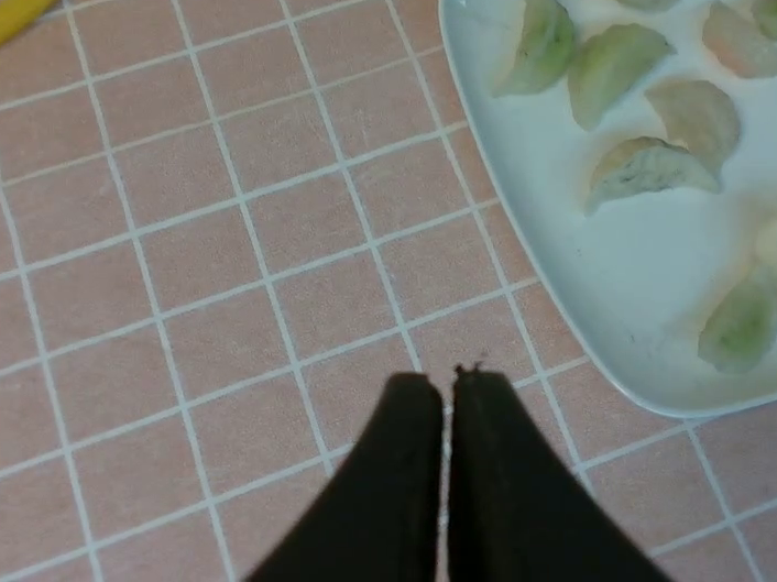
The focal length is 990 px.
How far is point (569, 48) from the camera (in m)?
0.441
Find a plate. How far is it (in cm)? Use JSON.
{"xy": [636, 264], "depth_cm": 42.1}
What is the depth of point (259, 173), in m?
0.437
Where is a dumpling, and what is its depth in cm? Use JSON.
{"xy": [548, 30], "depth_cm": 43.0}
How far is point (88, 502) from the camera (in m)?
0.388
